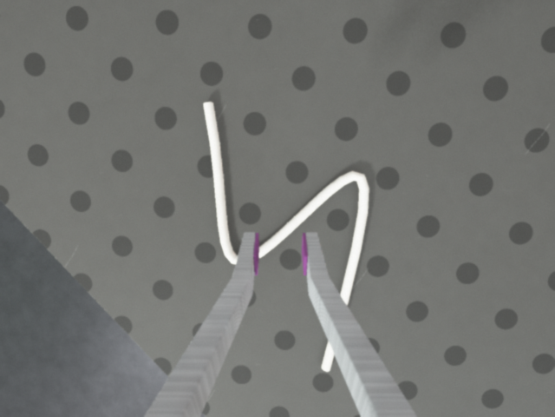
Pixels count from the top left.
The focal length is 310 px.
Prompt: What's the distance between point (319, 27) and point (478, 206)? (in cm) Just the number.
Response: 15.9

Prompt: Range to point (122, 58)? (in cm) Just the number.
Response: 21.2

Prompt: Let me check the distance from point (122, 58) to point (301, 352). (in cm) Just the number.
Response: 24.3

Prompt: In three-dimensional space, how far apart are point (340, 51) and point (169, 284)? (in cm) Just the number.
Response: 20.1

